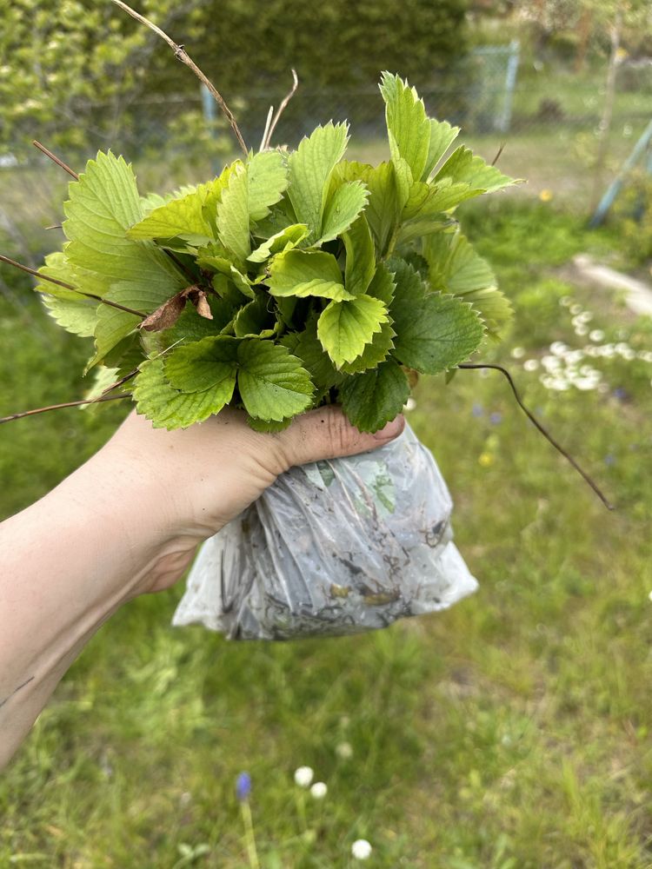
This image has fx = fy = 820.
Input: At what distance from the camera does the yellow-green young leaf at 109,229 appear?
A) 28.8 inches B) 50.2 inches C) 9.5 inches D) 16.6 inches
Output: D) 16.6 inches
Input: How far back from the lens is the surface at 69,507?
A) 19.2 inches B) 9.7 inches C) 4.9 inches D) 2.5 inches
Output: A) 19.2 inches
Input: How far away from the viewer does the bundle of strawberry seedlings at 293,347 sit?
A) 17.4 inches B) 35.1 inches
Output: A) 17.4 inches
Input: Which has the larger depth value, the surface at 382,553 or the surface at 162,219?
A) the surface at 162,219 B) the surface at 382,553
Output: B) the surface at 382,553
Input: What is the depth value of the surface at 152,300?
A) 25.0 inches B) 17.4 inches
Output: B) 17.4 inches
